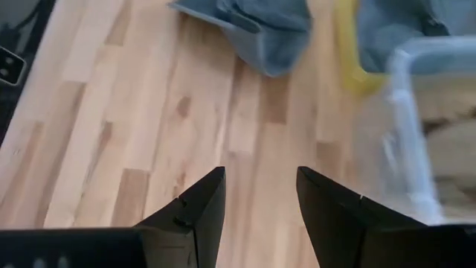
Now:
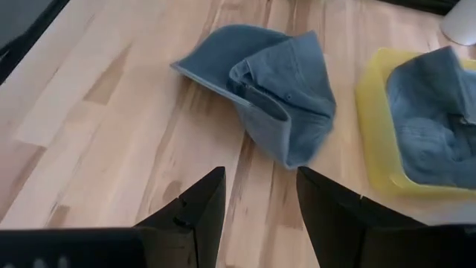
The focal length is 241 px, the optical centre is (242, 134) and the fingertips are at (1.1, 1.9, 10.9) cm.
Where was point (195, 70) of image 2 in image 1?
[189, 5]
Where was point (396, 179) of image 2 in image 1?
[356, 74]
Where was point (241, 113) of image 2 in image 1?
[228, 36]
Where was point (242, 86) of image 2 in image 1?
[228, 13]
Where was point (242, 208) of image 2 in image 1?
[238, 113]
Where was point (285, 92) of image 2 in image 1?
[267, 16]
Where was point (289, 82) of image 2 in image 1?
[270, 6]
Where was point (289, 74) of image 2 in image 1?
[271, 0]
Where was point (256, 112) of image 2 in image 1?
[239, 32]
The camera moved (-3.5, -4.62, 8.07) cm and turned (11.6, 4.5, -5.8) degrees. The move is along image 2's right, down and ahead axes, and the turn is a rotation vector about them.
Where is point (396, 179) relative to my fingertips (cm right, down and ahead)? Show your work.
Same point in image 1: (356, 74)
Lens distortion: small
With the camera's turn undone = (356, 74) rotated by (-11.6, -4.5, 5.8) degrees = (334, 135)
Disparity in x = 334 - 396 = -62 px
Pixels from centre = 334 - 242 = 92 px
Depth = (focal length * move right - pixels from centre * move ahead) / disparity = (241 * (-3.5) - 92 * 8.07) / (-62) = (-843.5 - 742.44) / (-62) = -1585.94 / (-62) = 25.6 cm
Right of the camera ~ 16.5 cm
Down from the camera ~ 4.7 cm
Offset = (right, down, depth) - fingertips = (16.5, 4.7, 25.6) - (1.1, 1.9, 10.9) = (15.4, 2.8, 14.7) cm
Between the fingers? no
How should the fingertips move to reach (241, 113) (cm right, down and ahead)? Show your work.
Same point in image 1: (228, 36)
Lens distortion: small
With the camera's turn undone = (228, 36) rotated by (-11.6, -4.5, 5.8) degrees = (217, 87)
Disparity in y = 87 - 113 = -26 px
Pixels from centre = 87 - 134 = -47 px
Depth = (focal length * move down - pixels from centre * move ahead) / disparity = (241 * (-4.62) - (-47) * 8.07) / (-26) = (-1113.42 - (-379.29)) / (-26) = -734.13 / (-26) = 28.2 cm
Right of the camera = (x - centre x) * depth / focal length = (241 - 242) * 28.2 / 241 = -0.1 cm
Down from the camera = (y - centre y) * depth / focal length = (113 - 134) * 28.2 / 241 = -2.5 cm
Offset = (right, down, depth) - fingertips = (-0.1, -2.5, 28.2) - (1.1, 1.9, 10.9) = (-1.2, -4.4, 17.3) cm
Between the fingers? no
